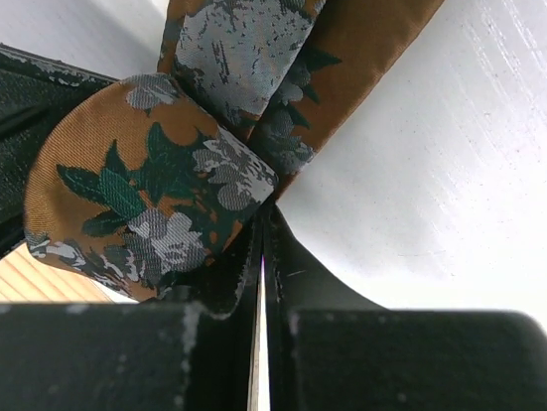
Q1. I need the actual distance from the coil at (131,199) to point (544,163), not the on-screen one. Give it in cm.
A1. 10.5

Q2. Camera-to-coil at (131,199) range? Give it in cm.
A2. 9.2

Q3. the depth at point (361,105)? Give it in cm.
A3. 11.6

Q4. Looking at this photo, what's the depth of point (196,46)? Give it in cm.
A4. 10.6

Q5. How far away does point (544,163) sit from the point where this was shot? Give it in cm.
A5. 10.3

